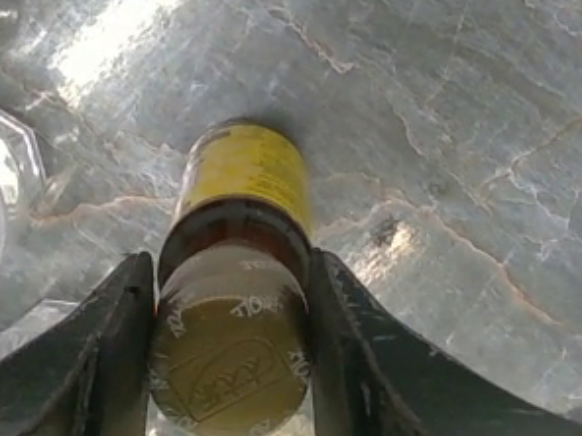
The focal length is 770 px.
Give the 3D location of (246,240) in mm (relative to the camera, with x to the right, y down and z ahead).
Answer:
(-9, 4, 154)

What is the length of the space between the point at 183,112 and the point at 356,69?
6.2 cm

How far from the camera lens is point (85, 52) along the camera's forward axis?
0.862ft

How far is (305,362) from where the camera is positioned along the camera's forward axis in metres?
0.13

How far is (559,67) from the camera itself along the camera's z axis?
271 mm

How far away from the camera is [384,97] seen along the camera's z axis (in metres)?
0.27

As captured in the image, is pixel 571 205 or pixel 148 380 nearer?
pixel 148 380

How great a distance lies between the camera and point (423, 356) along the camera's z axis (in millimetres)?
98

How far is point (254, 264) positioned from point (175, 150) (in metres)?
0.14

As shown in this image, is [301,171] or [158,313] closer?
[158,313]

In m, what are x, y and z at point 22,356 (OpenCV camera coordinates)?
(-0.034, 0.017, 0.096)

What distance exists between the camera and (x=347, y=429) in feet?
0.32

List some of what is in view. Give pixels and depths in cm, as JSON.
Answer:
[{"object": "small yellow-labelled bottle", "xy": [244, 175], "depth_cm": 19.4}]

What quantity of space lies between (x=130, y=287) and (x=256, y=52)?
6.10 inches

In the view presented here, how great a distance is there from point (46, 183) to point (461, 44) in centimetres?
15.5

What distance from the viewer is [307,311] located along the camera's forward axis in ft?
0.46

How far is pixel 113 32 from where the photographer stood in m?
0.26

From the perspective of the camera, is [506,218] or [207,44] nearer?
[207,44]
